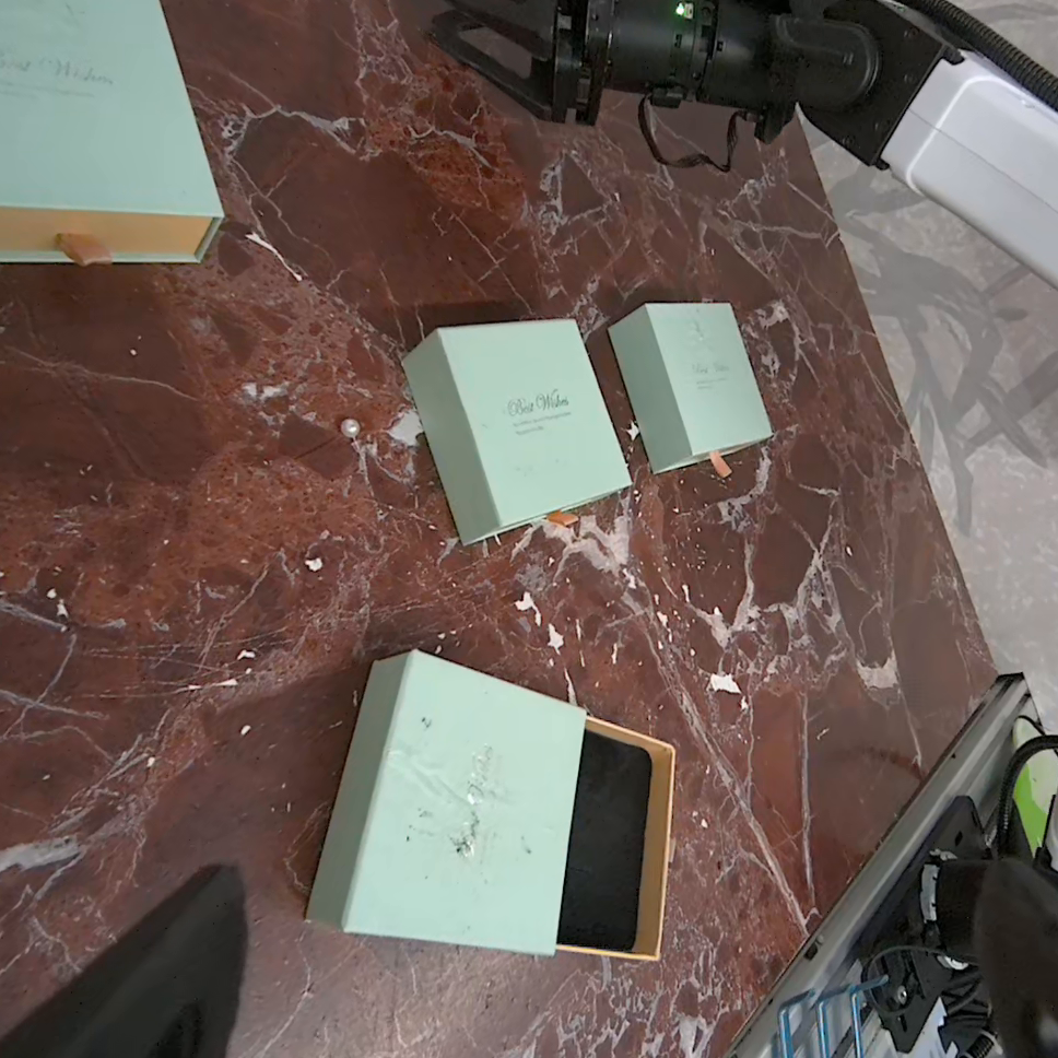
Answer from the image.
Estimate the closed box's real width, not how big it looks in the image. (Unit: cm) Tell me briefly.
9.5 centimeters

